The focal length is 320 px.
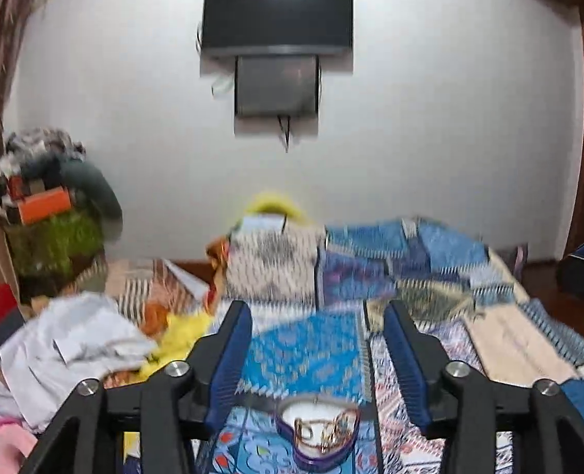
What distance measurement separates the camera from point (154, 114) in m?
1.443

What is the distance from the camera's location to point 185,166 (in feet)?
5.068

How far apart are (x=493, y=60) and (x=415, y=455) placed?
1.953 m

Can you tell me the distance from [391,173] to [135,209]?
1407mm

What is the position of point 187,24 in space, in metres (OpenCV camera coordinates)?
(-0.559, -1.069, 1.289)

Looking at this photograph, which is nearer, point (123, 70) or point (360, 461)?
point (360, 461)

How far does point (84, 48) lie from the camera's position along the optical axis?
1.281 m

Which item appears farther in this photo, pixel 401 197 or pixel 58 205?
pixel 401 197

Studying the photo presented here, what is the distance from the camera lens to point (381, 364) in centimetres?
43.2

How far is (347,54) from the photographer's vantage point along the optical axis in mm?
1367

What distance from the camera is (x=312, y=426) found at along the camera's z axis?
32.1cm

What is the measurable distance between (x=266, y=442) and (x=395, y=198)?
151.6 cm

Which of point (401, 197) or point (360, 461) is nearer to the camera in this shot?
point (360, 461)

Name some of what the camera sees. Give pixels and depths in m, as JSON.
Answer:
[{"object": "TV", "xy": [276, 14], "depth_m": 1.232}, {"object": "purple heart-shaped jewelry box", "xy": [318, 438], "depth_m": 0.302}, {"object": "patterned bedspread", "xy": [514, 350], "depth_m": 0.395}]

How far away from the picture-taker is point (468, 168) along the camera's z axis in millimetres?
1580

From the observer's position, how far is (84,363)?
563 mm

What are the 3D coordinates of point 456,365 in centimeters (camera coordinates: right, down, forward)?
(4.9, 3.9, 8.1)

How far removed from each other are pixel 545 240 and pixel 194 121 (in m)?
2.425
